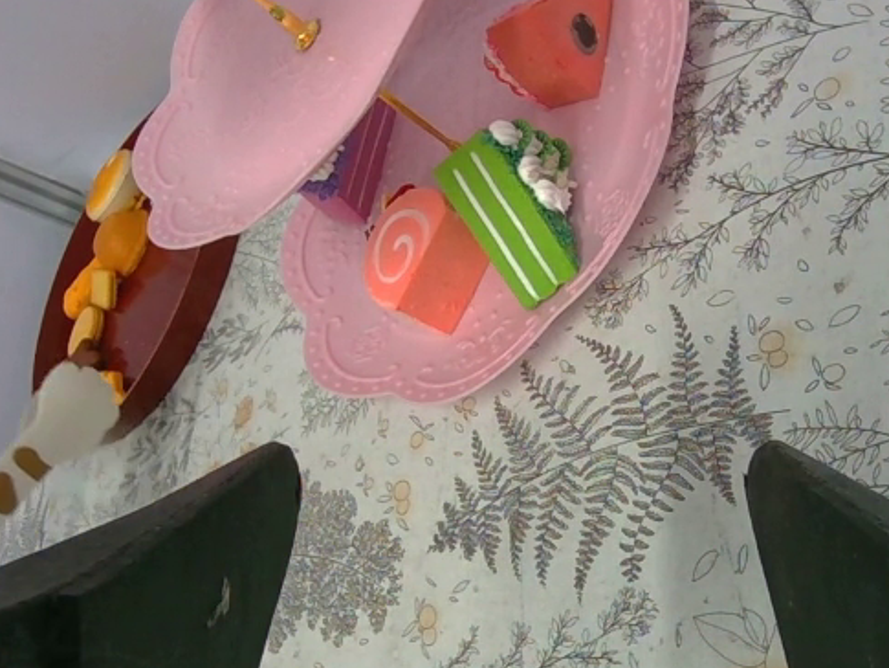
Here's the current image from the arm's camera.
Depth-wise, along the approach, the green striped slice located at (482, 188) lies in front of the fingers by 17.8 cm.
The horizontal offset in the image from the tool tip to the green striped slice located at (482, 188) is 1.7 cm to the left.
